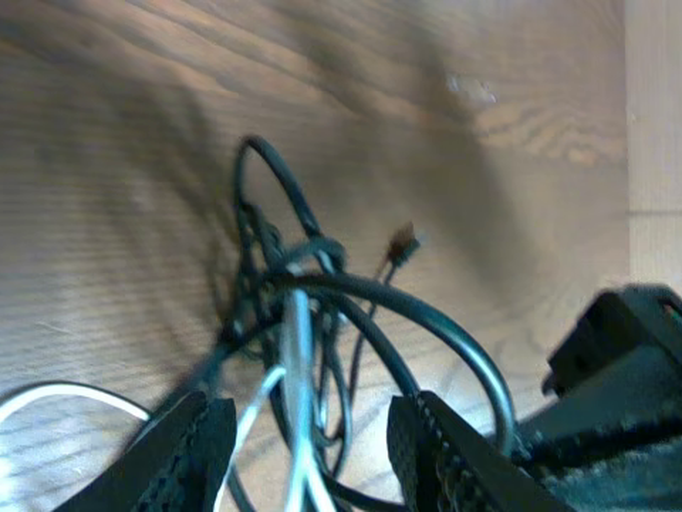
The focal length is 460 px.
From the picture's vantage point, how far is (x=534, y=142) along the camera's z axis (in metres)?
0.50

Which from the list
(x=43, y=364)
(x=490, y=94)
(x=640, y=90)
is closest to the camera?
(x=43, y=364)

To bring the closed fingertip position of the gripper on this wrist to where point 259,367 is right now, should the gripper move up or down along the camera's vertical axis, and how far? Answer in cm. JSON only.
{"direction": "down", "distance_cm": 2.6}

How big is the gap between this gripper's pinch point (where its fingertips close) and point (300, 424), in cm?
3.3

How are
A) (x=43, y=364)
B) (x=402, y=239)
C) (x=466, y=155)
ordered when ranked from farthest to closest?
(x=466, y=155), (x=402, y=239), (x=43, y=364)

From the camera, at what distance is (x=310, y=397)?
0.13m

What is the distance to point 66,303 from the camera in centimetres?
17.5

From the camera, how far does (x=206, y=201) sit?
220 mm

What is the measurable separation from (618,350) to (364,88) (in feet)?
0.72

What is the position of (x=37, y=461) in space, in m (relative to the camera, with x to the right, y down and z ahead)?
(-0.116, 0.079, 0.168)

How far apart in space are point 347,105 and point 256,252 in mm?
116

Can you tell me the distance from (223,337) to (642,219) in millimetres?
782

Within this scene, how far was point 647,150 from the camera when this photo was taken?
76.5 cm

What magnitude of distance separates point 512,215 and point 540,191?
0.257 ft

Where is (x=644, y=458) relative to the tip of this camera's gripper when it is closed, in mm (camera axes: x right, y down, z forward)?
(79, 14, 18)

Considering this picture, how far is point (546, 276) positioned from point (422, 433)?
497 mm

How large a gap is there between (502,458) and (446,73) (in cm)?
36.1

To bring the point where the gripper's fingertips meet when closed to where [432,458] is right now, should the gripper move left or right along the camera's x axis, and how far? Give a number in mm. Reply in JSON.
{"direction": "right", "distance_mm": 22}

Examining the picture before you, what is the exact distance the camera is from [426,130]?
356 mm

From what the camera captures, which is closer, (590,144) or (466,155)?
(466,155)

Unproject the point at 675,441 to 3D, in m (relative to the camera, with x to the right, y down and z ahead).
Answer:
(0.080, 0.044, 0.115)

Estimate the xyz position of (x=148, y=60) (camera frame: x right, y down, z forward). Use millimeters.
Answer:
(-85, -86, 198)

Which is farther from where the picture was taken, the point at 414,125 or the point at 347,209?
the point at 414,125

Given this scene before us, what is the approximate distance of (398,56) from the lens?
330 mm

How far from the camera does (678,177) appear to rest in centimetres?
74.2

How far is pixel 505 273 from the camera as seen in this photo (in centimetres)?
45.6

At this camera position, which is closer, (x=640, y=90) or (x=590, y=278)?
(x=590, y=278)
